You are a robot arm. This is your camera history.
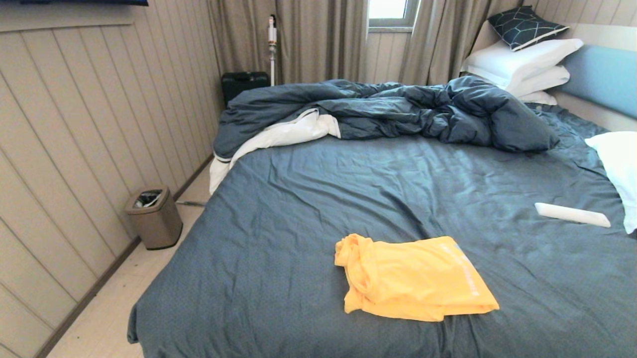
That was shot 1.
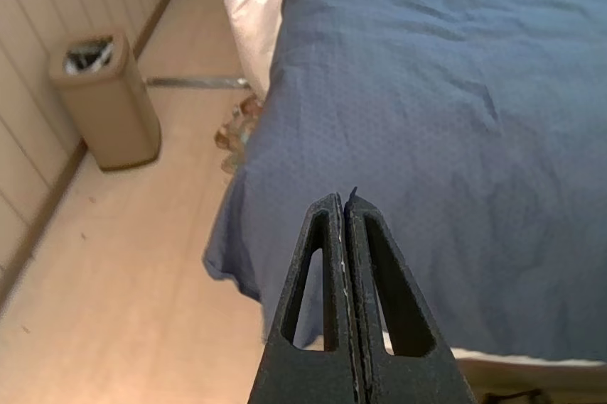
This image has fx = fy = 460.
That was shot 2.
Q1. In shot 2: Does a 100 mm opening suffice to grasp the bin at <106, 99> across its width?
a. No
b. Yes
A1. a

